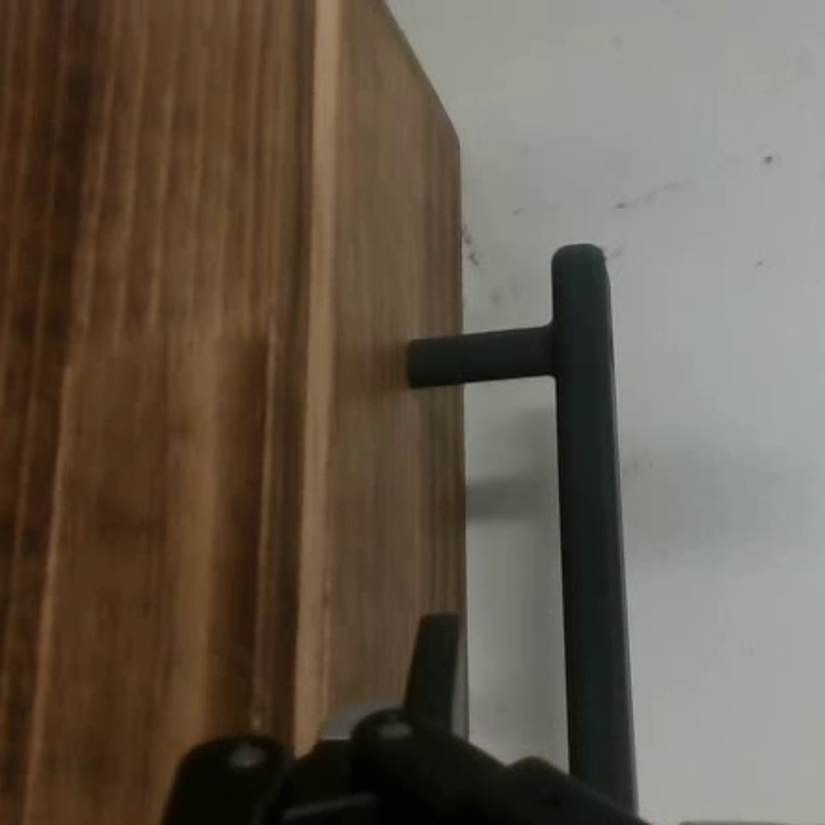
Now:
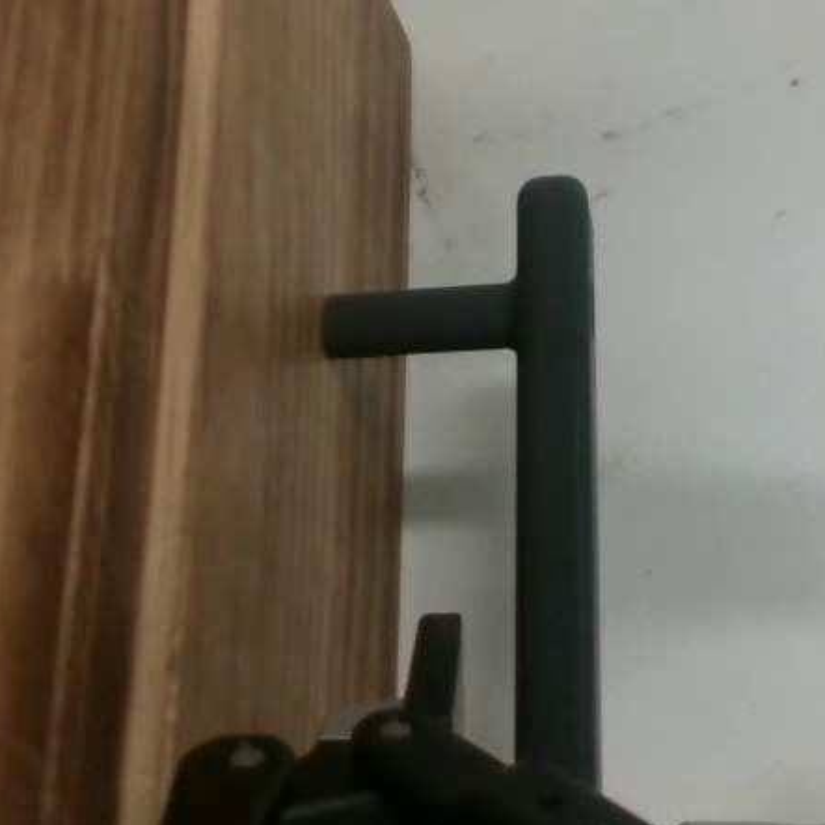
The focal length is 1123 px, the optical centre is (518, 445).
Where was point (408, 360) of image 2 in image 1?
[466, 388]
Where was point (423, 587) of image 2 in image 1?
[488, 571]
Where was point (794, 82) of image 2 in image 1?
[768, 159]
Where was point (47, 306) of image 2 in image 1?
[234, 354]
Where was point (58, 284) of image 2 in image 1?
[242, 338]
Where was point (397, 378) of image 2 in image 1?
[458, 403]
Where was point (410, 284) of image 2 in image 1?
[465, 329]
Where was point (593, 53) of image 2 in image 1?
[605, 140]
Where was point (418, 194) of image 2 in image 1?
[468, 257]
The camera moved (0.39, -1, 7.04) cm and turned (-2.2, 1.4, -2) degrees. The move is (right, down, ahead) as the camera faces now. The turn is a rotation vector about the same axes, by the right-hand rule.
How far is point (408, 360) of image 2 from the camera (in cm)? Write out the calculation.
Same point in image 1: (466, 388)
Lens distortion: small
Corrected for the turn = (466, 388) rotated by (2.2, -1.4, 2) degrees = (441, 342)
Parallax in x = 441 - 408 = 33 px
Pixels from centre = 441 - 518 = -77 px
Depth = (focal length * move right - pixels from centre * move ahead) / parallax = (1123 * 0.39 - (-77) * 7.04) / 33 = (437.97 - (-542.08)) / 33 = 980.05 / 33 = 29.7 cm
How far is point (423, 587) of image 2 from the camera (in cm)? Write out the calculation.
Same point in image 1: (488, 571)
Lens distortion: small
Corrected for the turn = (488, 571) rotated by (2.2, -1.4, 2) degrees = (457, 526)
Parallax in y = 526 - 587 = -61 px
Pixels from centre = 526 - 445 = 81 px
Depth = (focal length * move down - pixels from centre * move ahead) / parallax = (1123 * (-1) - 81 * 7.04) / (-61) = (-1123 - 570.24) / (-61) = -1693.24 / (-61) = 27.8 cm
